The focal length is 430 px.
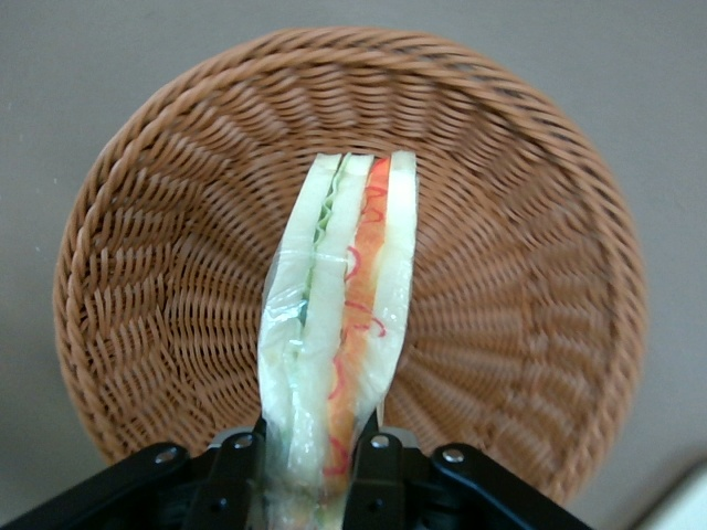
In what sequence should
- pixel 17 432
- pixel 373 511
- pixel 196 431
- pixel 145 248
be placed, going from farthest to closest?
pixel 17 432 → pixel 196 431 → pixel 145 248 → pixel 373 511

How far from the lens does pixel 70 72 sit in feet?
0.787

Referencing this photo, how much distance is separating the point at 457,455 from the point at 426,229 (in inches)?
5.94

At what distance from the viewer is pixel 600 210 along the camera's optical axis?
7.72 inches

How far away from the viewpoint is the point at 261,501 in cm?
12.1

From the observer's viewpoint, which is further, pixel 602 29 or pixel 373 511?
pixel 602 29

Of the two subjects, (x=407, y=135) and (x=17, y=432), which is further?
(x=17, y=432)

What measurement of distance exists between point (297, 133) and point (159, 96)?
0.234ft

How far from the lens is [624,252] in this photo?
0.199 m

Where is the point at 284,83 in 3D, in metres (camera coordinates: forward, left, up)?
(0.197, 0.033, 0.087)

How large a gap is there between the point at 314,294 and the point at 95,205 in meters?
0.126

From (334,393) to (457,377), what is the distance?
0.147 m

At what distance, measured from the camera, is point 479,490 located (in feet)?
0.314

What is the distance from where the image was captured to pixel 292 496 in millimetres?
127

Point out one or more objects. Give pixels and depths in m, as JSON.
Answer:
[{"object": "sandwich", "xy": [343, 297], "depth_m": 0.148}, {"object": "basket", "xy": [519, 276], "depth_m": 0.247}]

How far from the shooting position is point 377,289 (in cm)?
15.0

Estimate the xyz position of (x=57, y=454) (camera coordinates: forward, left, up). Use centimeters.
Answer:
(28.8, 20.2, -12.4)

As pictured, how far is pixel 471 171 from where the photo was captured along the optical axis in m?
0.238
